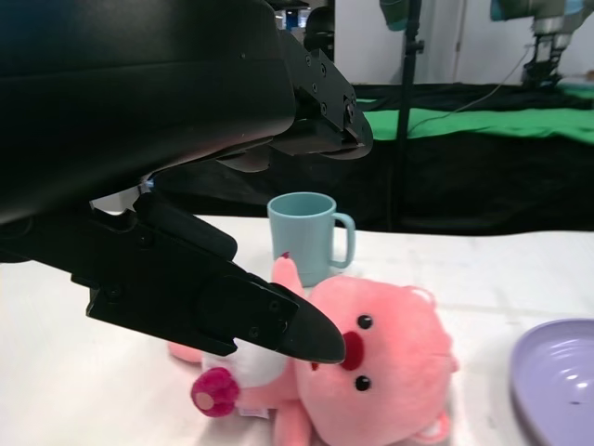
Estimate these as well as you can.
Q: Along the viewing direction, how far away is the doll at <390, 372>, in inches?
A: It's roughly 9 inches from the lens.
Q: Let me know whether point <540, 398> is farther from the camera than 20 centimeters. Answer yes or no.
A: yes
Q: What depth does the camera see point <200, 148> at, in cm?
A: Roughly 7 centimeters from the viewpoint.
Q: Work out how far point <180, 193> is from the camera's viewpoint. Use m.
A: 1.13 meters, roughly.
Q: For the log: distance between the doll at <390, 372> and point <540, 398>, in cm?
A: 15 centimeters
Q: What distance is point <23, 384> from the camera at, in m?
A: 0.31 meters from the camera.
